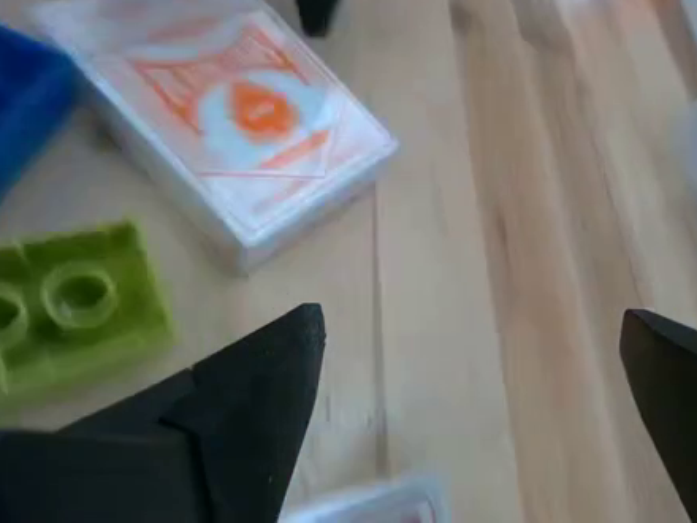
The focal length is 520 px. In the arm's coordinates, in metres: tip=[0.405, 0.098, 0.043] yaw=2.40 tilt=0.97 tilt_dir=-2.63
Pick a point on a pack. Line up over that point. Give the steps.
Pack: pixel (220, 111)
Where the gripper would land: (381, 393)
Error right in the image ≈ -0.062 m
Error up in the image ≈ 0.071 m
Image right, in the arm's axes = (cos(yaw), sin(yaw)) = (cos(2.40), sin(2.40)) = (-0.737, 0.675)
Image up, in the arm's axes = (-sin(yaw), cos(yaw)) = (-0.675, -0.737)
Move = error right × image right + error up × image up = -0.062 × (-0.737, 0.675) + 0.071 × (-0.675, -0.737) = (-0.002, -0.094) m
Target = tip + move = (0.405, 0.098) + (-0.002, -0.094) = (0.403, 0.004) m
Distance to move = √((-0.002)² + (-0.094)²) = 0.094 m
Already lined up (within 0.02 m)? 0.094 ≥ 0.02, so no
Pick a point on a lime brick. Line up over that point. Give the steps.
Lime brick: pixel (29, 309)
Where the gripper would land: (381, 393)
Error right in the image ≈ -0.088 m
Error up in the image ≈ 0.002 m
Image right, in the arm's axes = (cos(yaw), sin(yaw)) = (cos(2.40), sin(2.40)) = (-0.737, 0.675)
Image up, in the arm's axes = (-sin(yaw), cos(yaw)) = (-0.675, -0.737)
Move = error right × image right + error up × image up = -0.088 × (-0.737, 0.675) + 0.002 × (-0.675, -0.737) = (0.064, -0.061) m
Target = tip + move = (0.405, 0.098) + (0.064, -0.061) = (0.469, 0.037) m
Distance to move = √(0.064² + (-0.061)²) = 0.088 m
Already lined up (within 0.02 m)? 0.088 ≥ 0.02, so no
